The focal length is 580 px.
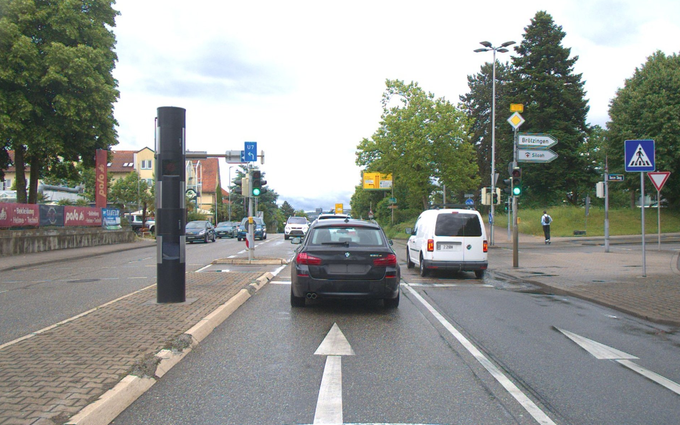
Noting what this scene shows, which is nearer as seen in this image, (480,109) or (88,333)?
(88,333)

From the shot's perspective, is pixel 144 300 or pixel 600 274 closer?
pixel 144 300

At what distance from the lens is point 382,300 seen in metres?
9.63

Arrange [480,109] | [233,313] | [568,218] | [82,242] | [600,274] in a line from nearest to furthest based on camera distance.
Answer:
[233,313]
[600,274]
[82,242]
[568,218]
[480,109]

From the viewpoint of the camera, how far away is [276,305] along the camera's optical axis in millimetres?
9953

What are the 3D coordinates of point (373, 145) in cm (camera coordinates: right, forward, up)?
(319, 5476, 605)

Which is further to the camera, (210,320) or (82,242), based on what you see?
(82,242)

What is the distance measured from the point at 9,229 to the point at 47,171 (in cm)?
1849

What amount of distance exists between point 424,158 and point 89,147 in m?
26.7

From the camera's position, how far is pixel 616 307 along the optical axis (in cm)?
1001

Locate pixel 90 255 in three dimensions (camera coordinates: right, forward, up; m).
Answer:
(-10.86, 25.30, -1.77)

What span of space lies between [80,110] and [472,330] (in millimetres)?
31728

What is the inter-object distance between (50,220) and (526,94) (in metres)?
45.4

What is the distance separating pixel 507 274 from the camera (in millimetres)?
14615

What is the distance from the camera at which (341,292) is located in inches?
342

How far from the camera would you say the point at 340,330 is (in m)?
7.83

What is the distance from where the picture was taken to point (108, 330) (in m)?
7.09

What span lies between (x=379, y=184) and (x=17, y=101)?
41.8m

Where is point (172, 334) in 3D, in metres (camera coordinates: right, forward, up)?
(-1.97, 6.82, -1.36)

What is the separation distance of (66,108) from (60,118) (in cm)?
376

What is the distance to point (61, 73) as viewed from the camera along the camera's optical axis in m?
32.6

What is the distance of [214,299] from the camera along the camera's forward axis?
9.80 metres

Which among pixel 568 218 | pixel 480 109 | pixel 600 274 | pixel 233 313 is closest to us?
pixel 233 313
